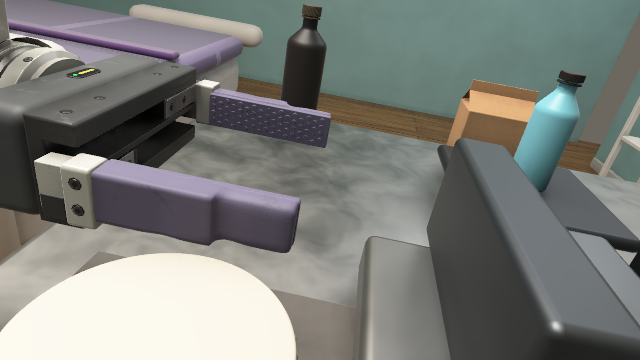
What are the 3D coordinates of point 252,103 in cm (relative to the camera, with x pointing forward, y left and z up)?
(24.5, 4.1, 4.6)

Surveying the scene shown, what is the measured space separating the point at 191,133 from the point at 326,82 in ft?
11.717

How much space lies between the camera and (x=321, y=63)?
609 mm

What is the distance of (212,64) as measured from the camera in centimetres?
195.9

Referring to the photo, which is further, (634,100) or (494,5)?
(494,5)

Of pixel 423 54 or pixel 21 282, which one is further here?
pixel 423 54

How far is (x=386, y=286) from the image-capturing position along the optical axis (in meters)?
0.282

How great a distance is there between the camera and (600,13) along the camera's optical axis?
126.00 inches

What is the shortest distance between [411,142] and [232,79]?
1.892 metres

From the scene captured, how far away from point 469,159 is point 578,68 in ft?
12.591

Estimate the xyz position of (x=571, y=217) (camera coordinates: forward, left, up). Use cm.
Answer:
(41.5, -25.6, -3.8)

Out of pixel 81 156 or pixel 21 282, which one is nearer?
pixel 81 156

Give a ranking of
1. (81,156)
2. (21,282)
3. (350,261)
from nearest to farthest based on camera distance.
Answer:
(81,156)
(21,282)
(350,261)

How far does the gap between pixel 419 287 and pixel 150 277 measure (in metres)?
0.206

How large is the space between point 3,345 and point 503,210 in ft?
0.681

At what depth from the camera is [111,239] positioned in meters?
0.340

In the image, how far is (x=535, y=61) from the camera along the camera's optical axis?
3412 millimetres

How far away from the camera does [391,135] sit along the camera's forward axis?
68.9 cm

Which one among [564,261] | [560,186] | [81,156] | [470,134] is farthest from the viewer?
[470,134]

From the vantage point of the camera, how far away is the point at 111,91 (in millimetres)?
183

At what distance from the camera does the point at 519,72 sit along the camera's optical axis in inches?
136.44

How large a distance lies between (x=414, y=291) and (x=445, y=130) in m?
3.260

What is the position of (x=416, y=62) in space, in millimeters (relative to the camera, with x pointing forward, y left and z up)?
(3542, -838, 1020)
